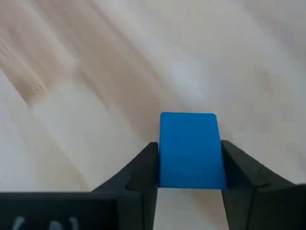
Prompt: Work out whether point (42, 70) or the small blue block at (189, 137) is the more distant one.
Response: point (42, 70)

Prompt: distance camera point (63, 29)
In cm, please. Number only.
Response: 15.2

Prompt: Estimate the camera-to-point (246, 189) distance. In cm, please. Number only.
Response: 6.5

